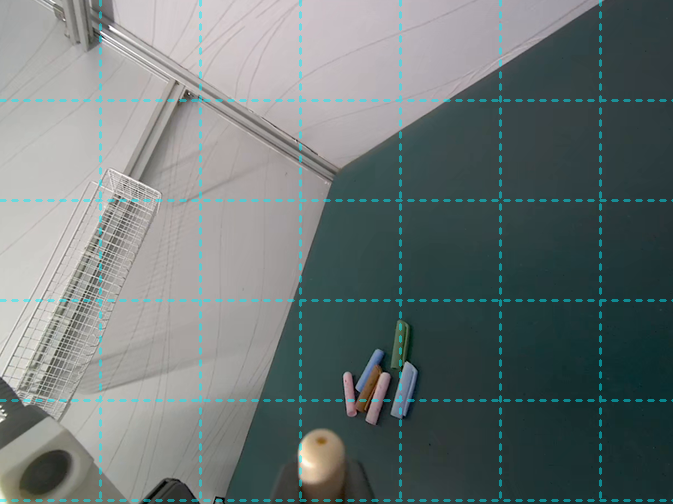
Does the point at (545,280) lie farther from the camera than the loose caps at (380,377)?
No
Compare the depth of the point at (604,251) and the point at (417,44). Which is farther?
The point at (417,44)
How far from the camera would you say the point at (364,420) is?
Around 0.461 m
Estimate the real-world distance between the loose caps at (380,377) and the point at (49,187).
Around 0.671 m
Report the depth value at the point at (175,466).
Around 0.713 m
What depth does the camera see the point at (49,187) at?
Around 0.674 m
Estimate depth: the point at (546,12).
Around 0.460 m
